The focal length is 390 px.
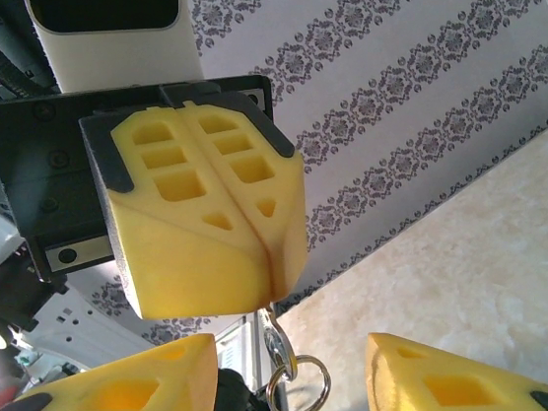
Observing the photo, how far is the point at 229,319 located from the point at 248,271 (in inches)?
30.22

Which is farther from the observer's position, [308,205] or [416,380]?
[308,205]

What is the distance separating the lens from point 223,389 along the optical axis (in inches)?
18.01

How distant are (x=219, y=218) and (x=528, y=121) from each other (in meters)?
0.806

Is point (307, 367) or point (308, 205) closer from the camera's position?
point (307, 367)

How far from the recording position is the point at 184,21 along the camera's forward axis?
0.134 meters

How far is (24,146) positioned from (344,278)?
2.053ft

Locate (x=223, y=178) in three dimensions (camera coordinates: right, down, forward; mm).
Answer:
(-12, -6, 95)

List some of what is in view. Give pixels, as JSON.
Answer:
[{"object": "key", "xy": [280, 332]}]

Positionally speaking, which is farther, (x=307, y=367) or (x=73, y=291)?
(x=307, y=367)

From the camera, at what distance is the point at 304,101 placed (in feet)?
2.177

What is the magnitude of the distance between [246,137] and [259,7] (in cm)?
57.2

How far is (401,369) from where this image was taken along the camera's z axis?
0.071m

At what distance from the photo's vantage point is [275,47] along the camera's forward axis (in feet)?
2.061

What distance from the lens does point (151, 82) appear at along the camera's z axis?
0.142m

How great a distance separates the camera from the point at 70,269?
148mm

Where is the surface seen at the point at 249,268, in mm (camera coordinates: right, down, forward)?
(-5, 13, 81)

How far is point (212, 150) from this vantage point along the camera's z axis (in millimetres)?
104
